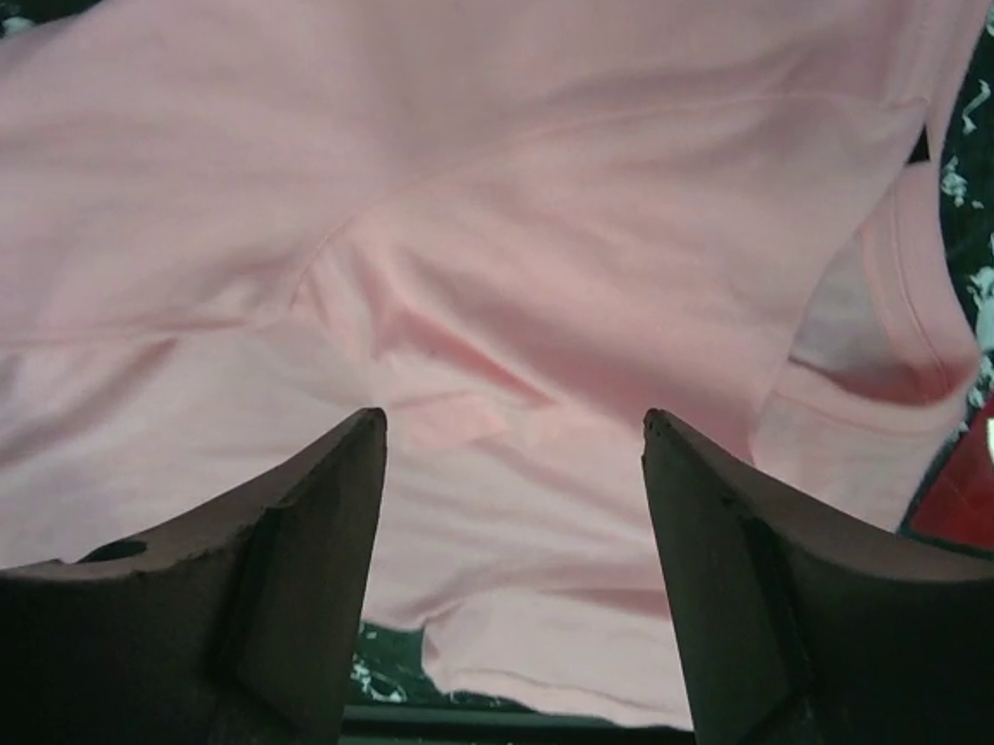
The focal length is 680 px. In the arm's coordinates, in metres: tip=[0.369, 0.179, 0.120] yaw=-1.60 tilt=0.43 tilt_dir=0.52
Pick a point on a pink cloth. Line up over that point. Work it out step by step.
Pink cloth: at (516, 184)
Going straight down, the gripper lands at: (576, 266)
Gap right in the image ≈ -0.021 m
Gap up in the image ≈ 0.027 m
Image right, in the arm's axes = (cos(yaw), sin(yaw)) = (cos(-1.60), sin(-1.60)) = (-0.029, -1.000)
Image up, in the arm's axes = (-sin(yaw), cos(yaw)) = (1.000, -0.029)
Move = gap right × image right + gap up × image up = -0.021 × (-0.029, -1.000) + 0.027 × (1.000, -0.029) = (0.028, 0.020) m
Goal = tip + move = (0.369, 0.179) + (0.028, 0.020) = (0.397, 0.199) m
Distance to move = √(0.028² + 0.020²) = 0.034 m
Lined up before the move (within 0.02 m)? 0.034 ≥ 0.02, so no
